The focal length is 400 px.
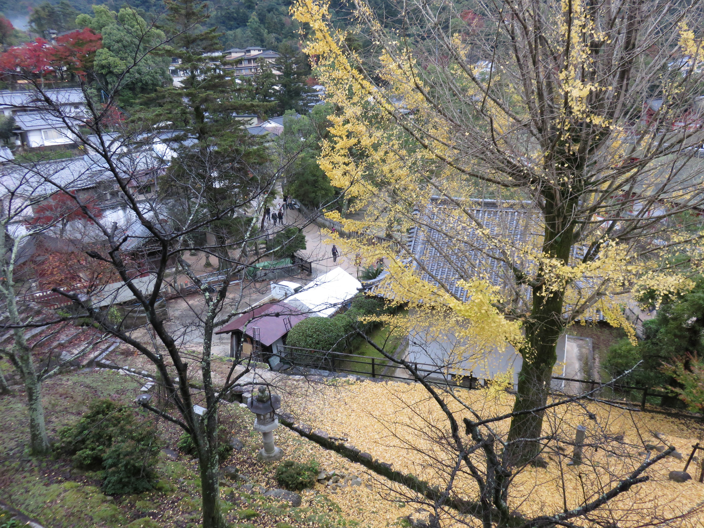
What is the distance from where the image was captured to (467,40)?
22.3 feet

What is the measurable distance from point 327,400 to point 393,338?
3.87 meters

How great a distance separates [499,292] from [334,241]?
3595 mm

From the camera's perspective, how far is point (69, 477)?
19.9 feet

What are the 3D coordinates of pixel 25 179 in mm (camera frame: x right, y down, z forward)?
(-5217, -1350, 6379)

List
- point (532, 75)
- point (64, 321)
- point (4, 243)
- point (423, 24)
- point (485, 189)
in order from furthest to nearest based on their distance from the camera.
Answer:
point (485, 189)
point (423, 24)
point (4, 243)
point (532, 75)
point (64, 321)

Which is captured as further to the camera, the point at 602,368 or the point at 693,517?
the point at 602,368

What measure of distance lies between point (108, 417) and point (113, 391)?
375 cm

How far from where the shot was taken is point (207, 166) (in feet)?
20.6

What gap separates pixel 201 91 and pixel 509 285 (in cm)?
1315

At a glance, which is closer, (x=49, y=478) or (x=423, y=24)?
(x=49, y=478)

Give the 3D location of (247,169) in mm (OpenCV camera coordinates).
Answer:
(-3221, -2904, 12305)

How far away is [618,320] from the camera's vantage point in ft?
21.2

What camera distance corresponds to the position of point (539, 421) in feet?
20.6

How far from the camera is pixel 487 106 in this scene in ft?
20.5

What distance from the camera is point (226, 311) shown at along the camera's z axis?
17.1 metres

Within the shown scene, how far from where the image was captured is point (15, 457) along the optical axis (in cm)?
646

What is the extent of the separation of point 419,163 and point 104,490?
26.1ft

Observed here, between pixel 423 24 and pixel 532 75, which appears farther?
pixel 423 24

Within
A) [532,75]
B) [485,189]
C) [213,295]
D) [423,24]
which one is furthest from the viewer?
[213,295]

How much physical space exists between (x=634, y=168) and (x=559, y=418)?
130 inches

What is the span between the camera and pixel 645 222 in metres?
5.89

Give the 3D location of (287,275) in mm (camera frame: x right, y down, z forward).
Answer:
(-2955, 531, 18188)
